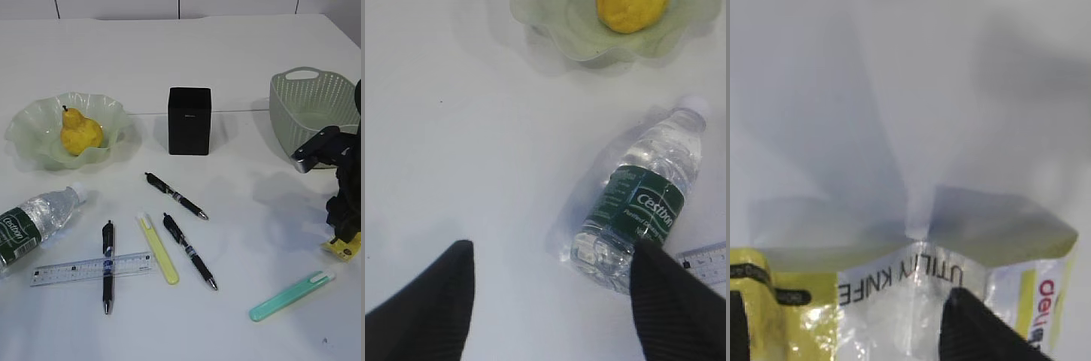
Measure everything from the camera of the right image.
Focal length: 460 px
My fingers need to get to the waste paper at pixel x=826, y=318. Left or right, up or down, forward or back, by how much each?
0.4 cm to the left, 0.2 cm down, 0.4 cm back
